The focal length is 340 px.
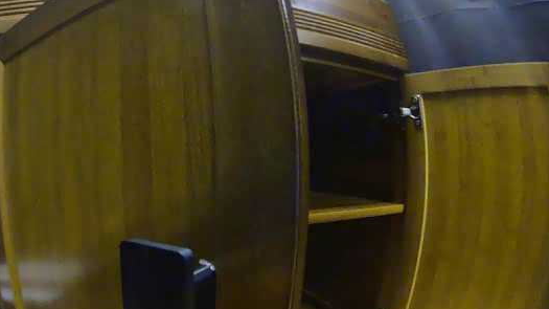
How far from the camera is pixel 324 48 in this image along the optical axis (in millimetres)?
395

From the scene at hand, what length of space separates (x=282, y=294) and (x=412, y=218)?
0.402m

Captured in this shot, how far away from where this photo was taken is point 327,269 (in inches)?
24.87

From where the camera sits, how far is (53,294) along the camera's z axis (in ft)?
0.615

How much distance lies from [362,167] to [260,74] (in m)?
0.471

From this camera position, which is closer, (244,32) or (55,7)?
(244,32)

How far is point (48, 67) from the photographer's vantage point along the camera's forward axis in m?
0.189

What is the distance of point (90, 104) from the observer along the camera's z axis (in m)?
0.173

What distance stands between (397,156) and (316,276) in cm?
34.7

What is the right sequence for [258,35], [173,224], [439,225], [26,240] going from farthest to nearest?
[439,225]
[26,240]
[173,224]
[258,35]

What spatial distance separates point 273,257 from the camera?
118mm

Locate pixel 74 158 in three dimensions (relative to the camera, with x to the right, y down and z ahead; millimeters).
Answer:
(-120, 0, 177)

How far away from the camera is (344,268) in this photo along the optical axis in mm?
587

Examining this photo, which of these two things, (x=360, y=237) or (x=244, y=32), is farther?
(x=360, y=237)

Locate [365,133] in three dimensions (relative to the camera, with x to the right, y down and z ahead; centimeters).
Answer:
(15.6, -4.4, 55.6)

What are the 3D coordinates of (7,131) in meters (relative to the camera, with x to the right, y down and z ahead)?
(-0.214, -0.032, 0.212)

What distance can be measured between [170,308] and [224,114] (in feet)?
0.270

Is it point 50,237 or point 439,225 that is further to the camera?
point 439,225

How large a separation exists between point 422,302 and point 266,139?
452mm

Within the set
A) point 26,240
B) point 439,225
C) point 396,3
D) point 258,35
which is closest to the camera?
point 258,35

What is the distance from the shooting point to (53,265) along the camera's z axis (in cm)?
18.6

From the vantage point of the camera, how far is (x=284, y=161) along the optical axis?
0.116 meters

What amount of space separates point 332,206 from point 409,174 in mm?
141
